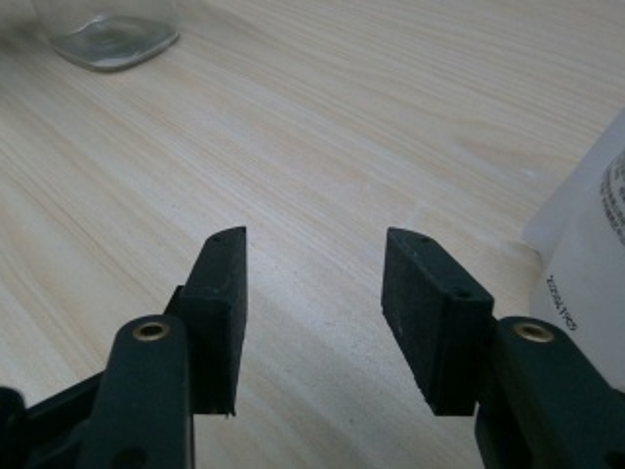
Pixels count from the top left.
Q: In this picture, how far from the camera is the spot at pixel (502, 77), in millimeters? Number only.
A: 266
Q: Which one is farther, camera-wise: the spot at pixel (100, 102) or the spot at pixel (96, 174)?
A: spot at pixel (100, 102)
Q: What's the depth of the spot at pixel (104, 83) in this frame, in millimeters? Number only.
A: 241
